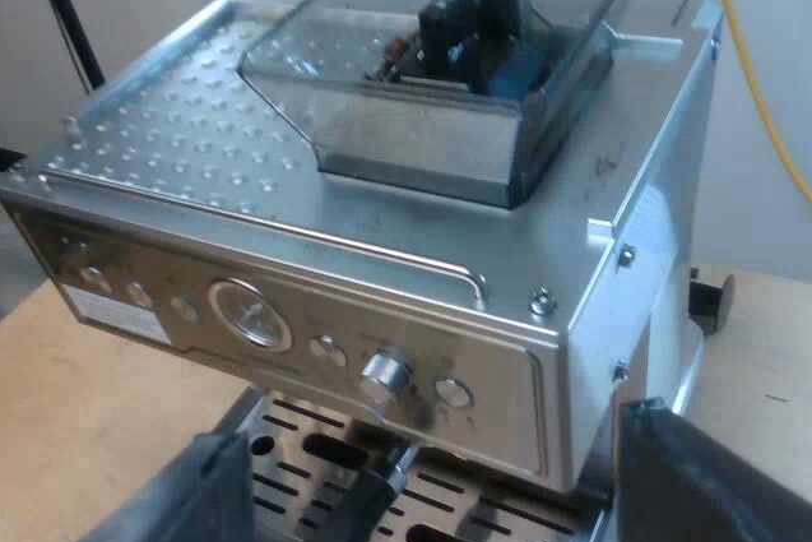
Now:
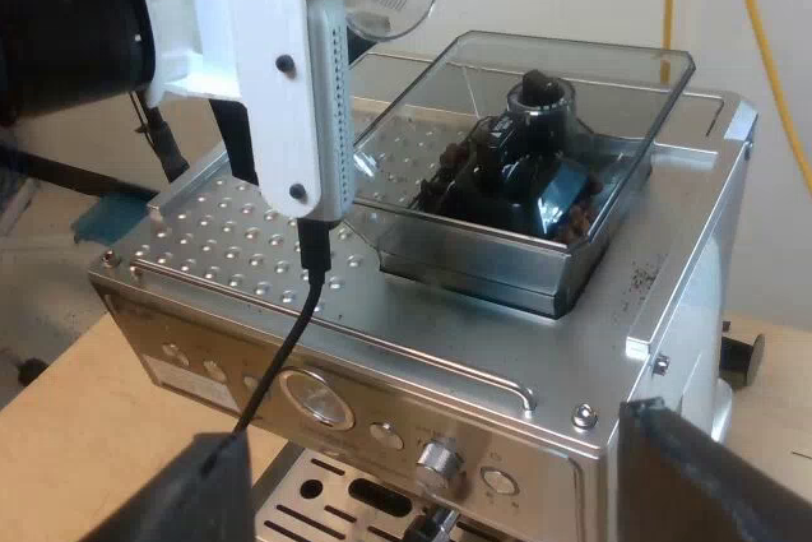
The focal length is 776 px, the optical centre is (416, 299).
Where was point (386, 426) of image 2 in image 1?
[327, 340]
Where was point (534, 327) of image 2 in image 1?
[488, 219]
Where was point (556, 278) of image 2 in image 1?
[508, 153]
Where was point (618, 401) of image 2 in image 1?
[579, 288]
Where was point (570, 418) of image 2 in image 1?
[527, 306]
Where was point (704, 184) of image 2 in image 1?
[668, 71]
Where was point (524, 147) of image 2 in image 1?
[472, 27]
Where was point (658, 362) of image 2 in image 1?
[623, 252]
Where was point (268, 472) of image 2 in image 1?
[215, 430]
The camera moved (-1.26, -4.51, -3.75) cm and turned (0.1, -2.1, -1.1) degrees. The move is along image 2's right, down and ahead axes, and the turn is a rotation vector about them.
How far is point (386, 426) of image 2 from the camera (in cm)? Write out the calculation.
Same point in image 1: (327, 340)
Lens distortion: small
Without the rotation = (327, 340) rotated by (-0.1, 2.1, 1.1) degrees = (355, 340)
Disparity in y = 340 − 426 = -86 px
Pixels from centre = 340 − 299 = 41 px
Depth = (focal length × move down − pixels from centre × move ahead) ÷ disparity = (776 × (-4.51) − 41 × (-3.75)) ÷ (-86) = (-3499.76 − (-153.75)) ÷ (-86) = -3346.01 ÷ (-86) = 38.9 cm
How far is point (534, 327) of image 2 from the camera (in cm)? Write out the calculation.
Same point in image 1: (488, 219)
Lens distortion: small
Without the rotation = (488, 219) rotated by (-0.1, 2.1, 1.1) degrees = (518, 222)
Disparity in y = 222 − 327 = -105 px
Pixels from centre = 222 − 299 = -77 px
Depth = (focal length × move down − pixels from centre × move ahead) ÷ disparity = (776 × (-4.51) − (-77) × (-3.75)) ÷ (-105) = (-3499.76 − 288.75) ÷ (-105) = -3788.51 ÷ (-105) = 36.1 cm
